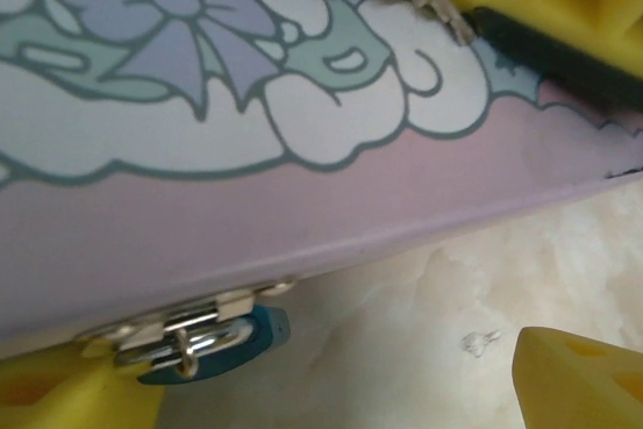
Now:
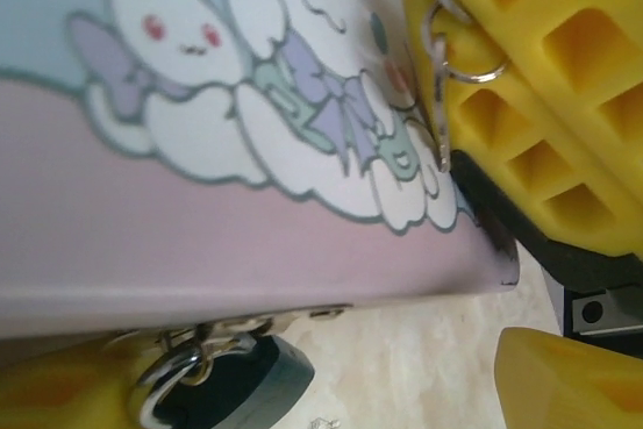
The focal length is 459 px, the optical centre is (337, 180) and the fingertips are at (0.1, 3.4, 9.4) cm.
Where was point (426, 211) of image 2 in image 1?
[406, 118]
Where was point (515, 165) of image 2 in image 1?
out of view
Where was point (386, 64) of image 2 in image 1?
out of view
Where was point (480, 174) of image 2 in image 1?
[521, 30]
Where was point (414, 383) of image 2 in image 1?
[596, 271]
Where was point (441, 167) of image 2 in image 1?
[459, 42]
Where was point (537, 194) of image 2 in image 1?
[610, 27]
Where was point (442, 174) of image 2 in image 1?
[458, 53]
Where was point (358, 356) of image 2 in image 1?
[511, 259]
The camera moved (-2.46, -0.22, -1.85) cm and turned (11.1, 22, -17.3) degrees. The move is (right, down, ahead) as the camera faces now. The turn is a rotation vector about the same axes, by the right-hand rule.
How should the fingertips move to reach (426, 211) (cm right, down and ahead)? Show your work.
Match in image 1: (406, 118)
Lens distortion: small
Without the rotation = (406, 118) rotated by (-11.1, -22, 17.3) degrees = (231, 203)
Shift in x = 231 - 426 = -195 px
Pixels from centre = 231 - 337 = -106 px
Depth = (focal length · move right - pixels from centre · move ahead) / shift = (459 · (-2.46) - (-106) · (-1.85)) / (-195) = (-1129.14 - 196.1) / (-195) = -1325.24 / (-195) = 6.8 cm
Right of the camera = (x - centre x) · depth / focal length = (426 - 337) · 6.8 / 459 = 1.3 cm
Down from the camera = (y - centre y) · depth / focal length = (211 - 180) · 6.8 / 459 = 0.5 cm
From the fingertips = (right, down, depth) - fingertips = (1.3, 0.5, 6.8) - (0.1, 3.4, 9.4) = (1.2, -2.9, -2.6) cm
Would the fingertips close on that exact spot? no
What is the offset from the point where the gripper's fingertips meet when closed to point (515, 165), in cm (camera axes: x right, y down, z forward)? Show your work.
Match in image 1: out of view, so can't triangulate
Depth by eye ≈ 8.3 cm
Right of the camera = (x - centre x) · depth / focal length = (515 - 337) · 8.3 / 459 = 3.2 cm
Down from the camera = (y - centre y) · depth / focal length = (165 - 180) · 8.3 / 459 = -0.3 cm
From the fingertips = (right, down, depth) - fingertips = (3.2, -0.3, 8.3) - (0.1, 3.4, 9.4) = (3.1, -3.7, -1.1) cm
Would the fingertips close on that exact spot? no
